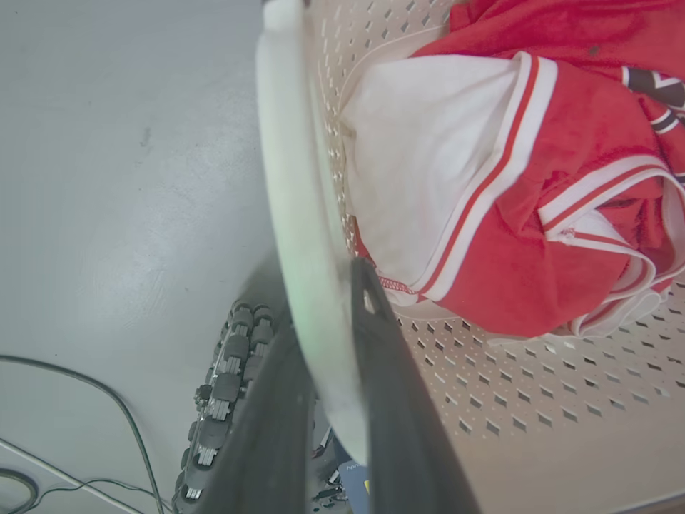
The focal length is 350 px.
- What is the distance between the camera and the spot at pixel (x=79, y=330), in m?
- 0.393 meters
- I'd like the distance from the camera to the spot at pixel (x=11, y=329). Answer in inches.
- 15.2 inches
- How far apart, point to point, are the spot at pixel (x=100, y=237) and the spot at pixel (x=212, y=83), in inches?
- 8.2 inches
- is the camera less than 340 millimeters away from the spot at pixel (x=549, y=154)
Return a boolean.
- True
